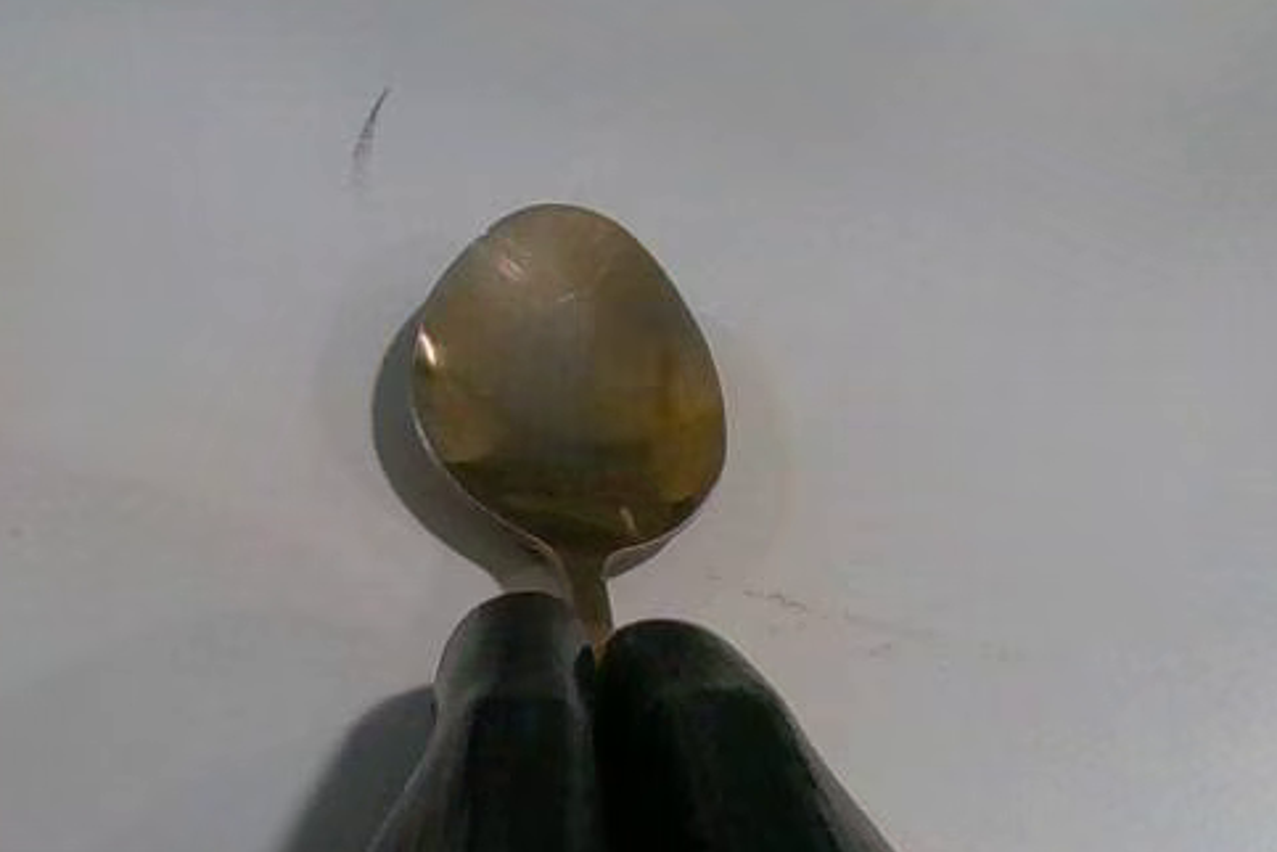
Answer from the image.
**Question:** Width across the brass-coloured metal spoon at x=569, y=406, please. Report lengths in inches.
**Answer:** 1.6 inches

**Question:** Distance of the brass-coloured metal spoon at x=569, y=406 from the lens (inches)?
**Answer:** 4.8 inches

